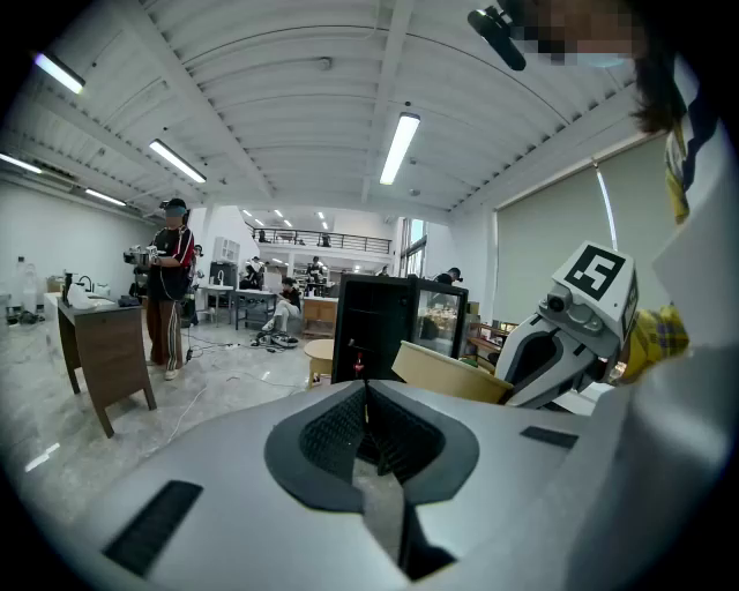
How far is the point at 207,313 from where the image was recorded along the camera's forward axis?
2893 mm

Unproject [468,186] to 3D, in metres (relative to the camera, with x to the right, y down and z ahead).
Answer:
(1.734, -1.906, 2.502)

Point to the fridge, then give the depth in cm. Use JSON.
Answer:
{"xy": [375, 338], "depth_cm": 93.6}

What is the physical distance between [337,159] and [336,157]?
52mm

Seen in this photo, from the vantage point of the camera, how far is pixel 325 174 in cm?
265.8

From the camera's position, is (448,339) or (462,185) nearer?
(448,339)

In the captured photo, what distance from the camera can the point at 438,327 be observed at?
2.579 feet

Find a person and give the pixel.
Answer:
(171, 284)

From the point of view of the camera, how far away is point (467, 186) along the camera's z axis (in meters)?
2.505

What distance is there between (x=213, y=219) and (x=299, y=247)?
2.632 metres

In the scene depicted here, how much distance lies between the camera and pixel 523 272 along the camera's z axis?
1998mm

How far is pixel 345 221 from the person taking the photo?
17.945ft

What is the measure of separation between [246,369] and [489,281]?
11.746 feet

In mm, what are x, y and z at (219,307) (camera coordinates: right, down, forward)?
(-3277, 265, 3165)

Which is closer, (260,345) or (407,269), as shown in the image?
(260,345)

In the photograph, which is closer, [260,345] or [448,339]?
[448,339]

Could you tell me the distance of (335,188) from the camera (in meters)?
3.127

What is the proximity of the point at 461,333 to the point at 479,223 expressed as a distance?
273.0 cm

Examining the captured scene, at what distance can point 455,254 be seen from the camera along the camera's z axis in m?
3.382
